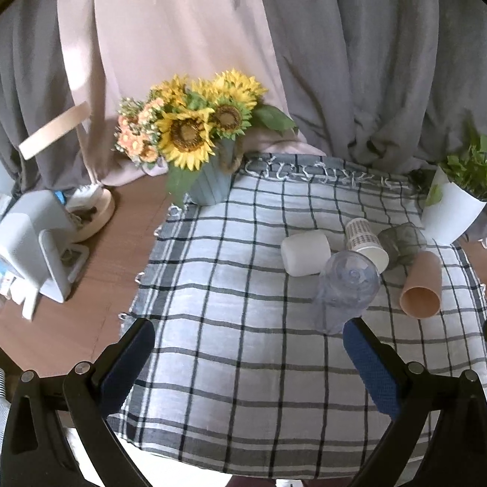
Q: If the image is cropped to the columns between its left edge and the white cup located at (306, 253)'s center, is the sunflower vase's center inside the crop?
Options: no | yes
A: yes
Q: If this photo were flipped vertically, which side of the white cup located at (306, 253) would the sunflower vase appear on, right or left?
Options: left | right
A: left
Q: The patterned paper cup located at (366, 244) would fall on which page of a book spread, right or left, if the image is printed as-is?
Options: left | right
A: right
